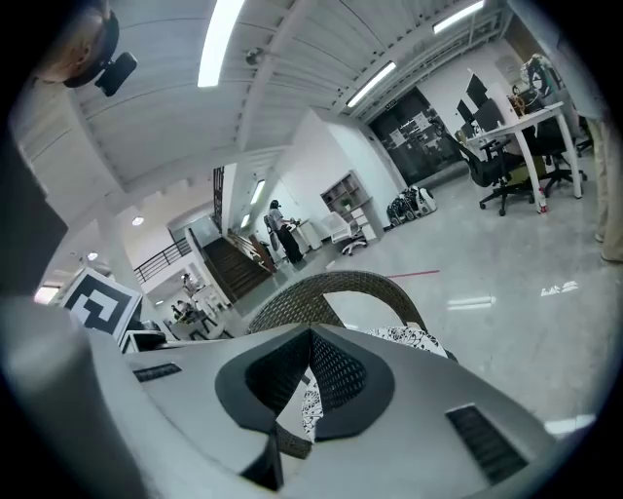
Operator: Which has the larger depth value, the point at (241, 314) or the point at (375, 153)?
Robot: point at (375, 153)
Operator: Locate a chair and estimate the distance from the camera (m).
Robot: (331, 287), 0.50 meters
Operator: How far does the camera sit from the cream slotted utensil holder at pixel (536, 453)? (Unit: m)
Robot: Not in the image.
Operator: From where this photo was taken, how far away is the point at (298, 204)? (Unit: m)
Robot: 3.62
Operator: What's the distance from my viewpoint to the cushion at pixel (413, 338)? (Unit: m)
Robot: 0.32
